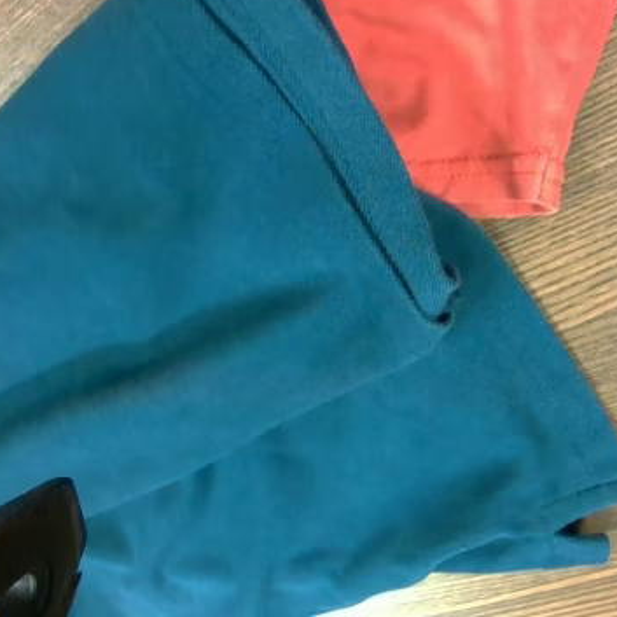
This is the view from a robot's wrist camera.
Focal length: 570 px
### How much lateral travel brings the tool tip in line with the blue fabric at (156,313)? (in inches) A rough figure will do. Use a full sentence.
Laterally, the blue fabric at (156,313) lies away from the gripper tips by 3 inches to the left.

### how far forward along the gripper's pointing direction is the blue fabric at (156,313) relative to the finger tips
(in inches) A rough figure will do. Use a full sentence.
Only counting the approach direction, the blue fabric at (156,313) is forward of the fingertip plane by 5 inches.

